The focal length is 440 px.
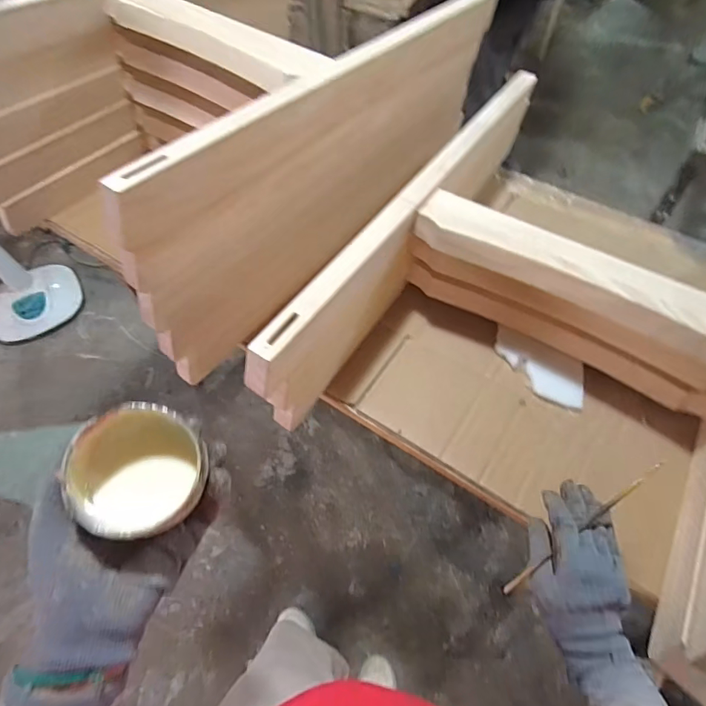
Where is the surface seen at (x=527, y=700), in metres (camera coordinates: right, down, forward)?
(0.421, 0.836, 1.068)

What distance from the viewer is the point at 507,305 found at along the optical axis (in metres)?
0.65

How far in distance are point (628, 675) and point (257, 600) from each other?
3.513 feet

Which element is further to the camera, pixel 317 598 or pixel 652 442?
pixel 317 598

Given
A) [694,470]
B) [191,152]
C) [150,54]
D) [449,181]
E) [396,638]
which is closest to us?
[191,152]

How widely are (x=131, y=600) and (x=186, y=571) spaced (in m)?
1.14

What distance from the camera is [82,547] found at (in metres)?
0.27

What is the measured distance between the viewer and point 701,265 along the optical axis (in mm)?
743

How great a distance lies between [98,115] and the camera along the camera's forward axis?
2.729 ft

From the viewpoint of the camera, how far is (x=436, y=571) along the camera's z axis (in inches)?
48.91

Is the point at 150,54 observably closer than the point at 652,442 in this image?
No

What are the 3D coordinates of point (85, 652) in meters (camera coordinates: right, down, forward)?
(-0.153, 0.171, 0.256)

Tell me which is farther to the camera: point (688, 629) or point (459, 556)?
point (459, 556)

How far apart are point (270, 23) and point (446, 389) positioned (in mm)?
935

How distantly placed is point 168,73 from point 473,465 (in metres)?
0.79

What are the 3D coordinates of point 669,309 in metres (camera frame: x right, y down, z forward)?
(0.363, -0.050, 0.505)

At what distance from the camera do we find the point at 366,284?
572 mm

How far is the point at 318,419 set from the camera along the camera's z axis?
1.50 meters

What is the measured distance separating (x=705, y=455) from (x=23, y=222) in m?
1.14

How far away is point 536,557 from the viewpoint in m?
0.43

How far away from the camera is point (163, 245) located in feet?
1.58

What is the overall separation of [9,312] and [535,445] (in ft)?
6.37

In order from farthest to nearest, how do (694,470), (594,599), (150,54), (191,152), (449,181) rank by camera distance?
1. (150,54)
2. (449,181)
3. (694,470)
4. (191,152)
5. (594,599)
